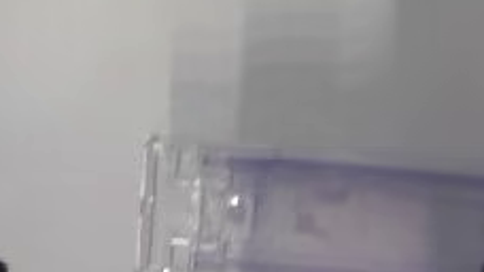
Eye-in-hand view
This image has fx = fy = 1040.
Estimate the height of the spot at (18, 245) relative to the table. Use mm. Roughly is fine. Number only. 0
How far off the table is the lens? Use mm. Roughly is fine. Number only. 283
